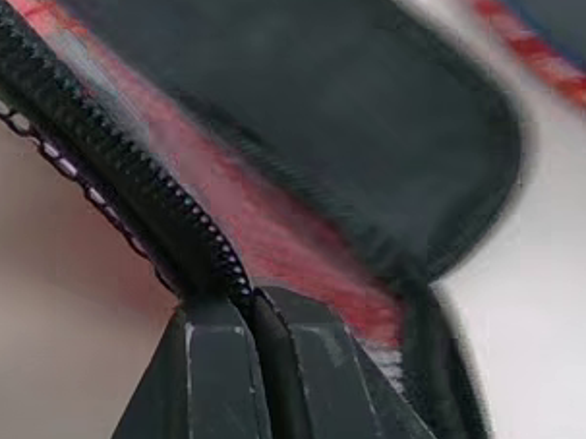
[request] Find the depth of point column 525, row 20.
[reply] Around 294 mm.
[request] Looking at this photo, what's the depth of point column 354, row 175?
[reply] Around 215 mm.
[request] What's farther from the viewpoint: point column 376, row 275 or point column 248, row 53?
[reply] Point column 248, row 53.
